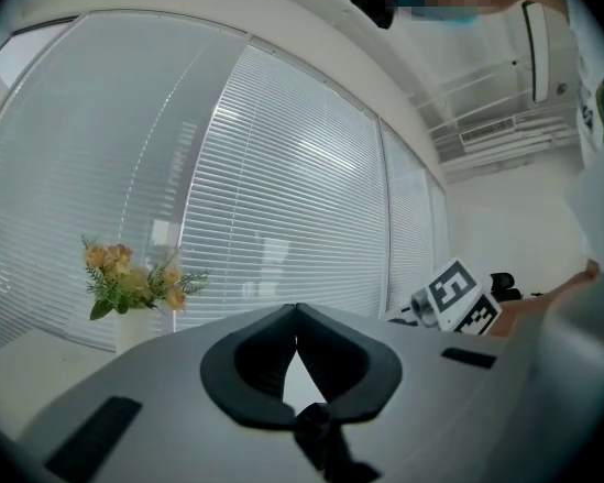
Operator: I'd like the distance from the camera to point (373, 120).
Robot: around 1070 mm
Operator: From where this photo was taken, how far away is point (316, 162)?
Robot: around 719 mm
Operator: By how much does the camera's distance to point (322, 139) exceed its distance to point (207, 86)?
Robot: around 306 mm
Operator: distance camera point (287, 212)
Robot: around 626 mm
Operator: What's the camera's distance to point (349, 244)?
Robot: around 802 mm
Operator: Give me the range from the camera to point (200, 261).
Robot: around 456 mm
